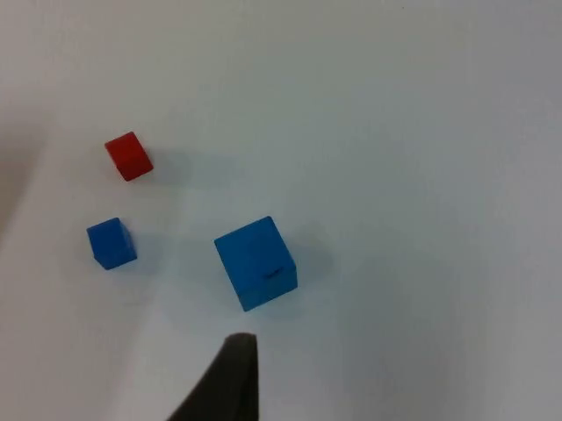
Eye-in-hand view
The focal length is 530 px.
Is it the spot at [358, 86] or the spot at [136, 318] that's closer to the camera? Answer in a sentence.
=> That would be the spot at [136, 318].
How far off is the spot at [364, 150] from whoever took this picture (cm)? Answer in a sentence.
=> The camera is 50.4 cm from the spot at [364, 150].
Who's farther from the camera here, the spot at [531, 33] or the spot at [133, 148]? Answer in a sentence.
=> The spot at [531, 33], it's more distant.
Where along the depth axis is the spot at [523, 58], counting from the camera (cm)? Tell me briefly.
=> Depth: 54.4 cm.
